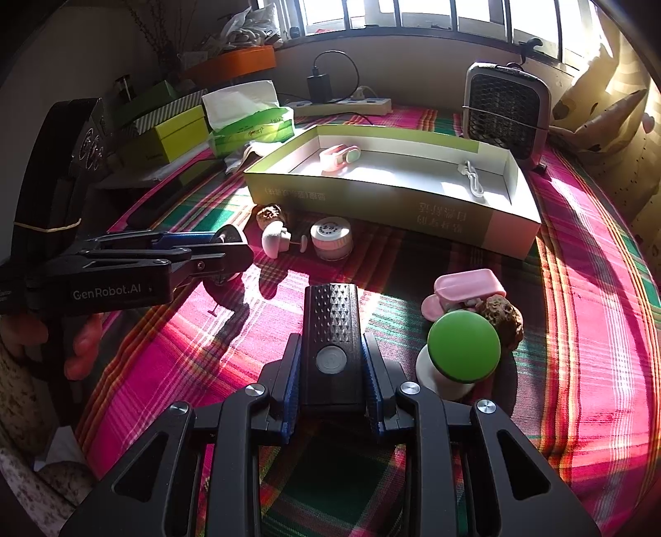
Determine the 3D coordinates of the power strip in the camera frame, defined as x right, y down, z forward, and express them in inches.
3.1, -13.2, 16.4
What are the coordinates, in inches, of the small heater in a camera-centered frame with axes x right, y down, z forward?
8.4, -8.2, 7.5
in camera coordinates (x right, y down, z forward), what is the position of the round button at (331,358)? use inches.
0.1, 1.4, 4.1
